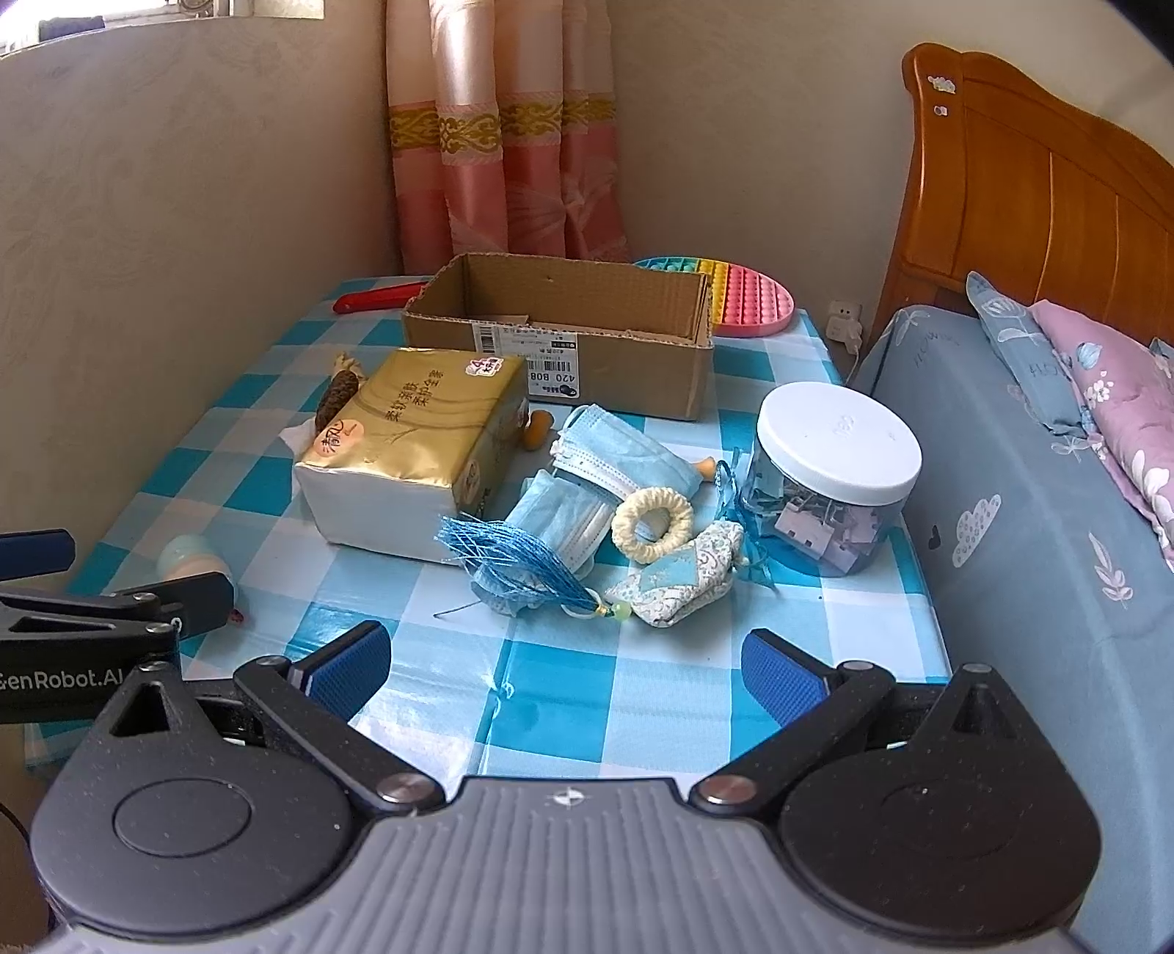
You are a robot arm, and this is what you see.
Which way the gold tissue pack moves to reach the cardboard box at (x=613, y=336), left or right in the image: right.
Sliding the blue tassel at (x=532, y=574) over to the cardboard box at (x=613, y=336) would move it in the image in this vertical direction: up.
In the camera's frame, moving the gold tissue pack at (x=425, y=439) to where the blue tassel at (x=532, y=574) is takes 6 cm right, 7 cm down and 3 cm back.
